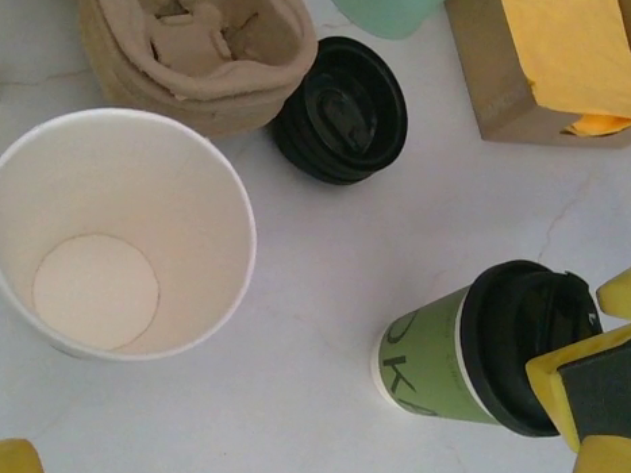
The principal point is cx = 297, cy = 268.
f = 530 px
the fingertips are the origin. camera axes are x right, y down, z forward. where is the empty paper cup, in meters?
(-0.096, -0.054, 0.187)
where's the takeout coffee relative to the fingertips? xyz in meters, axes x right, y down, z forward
(0.074, 0.004, 0.153)
